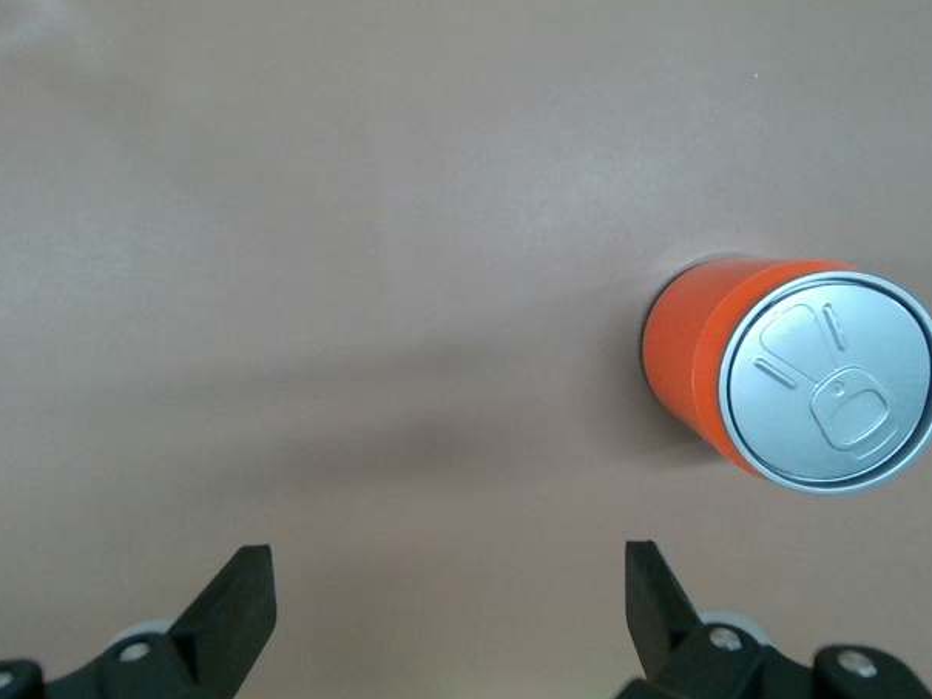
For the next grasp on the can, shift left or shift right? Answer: right
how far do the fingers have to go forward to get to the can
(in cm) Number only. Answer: 26.4
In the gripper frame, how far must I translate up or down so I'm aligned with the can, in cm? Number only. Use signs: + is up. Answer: +0.6
